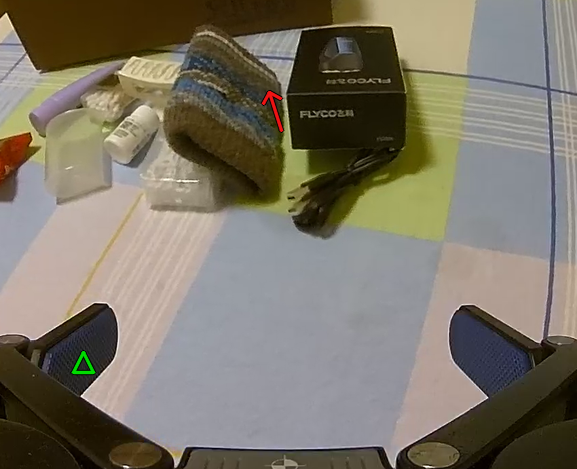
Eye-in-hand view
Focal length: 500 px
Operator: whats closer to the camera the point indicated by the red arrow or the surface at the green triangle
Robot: The surface at the green triangle is nearer.
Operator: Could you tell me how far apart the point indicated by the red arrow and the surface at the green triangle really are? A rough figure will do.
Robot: It's about 327 millimetres.
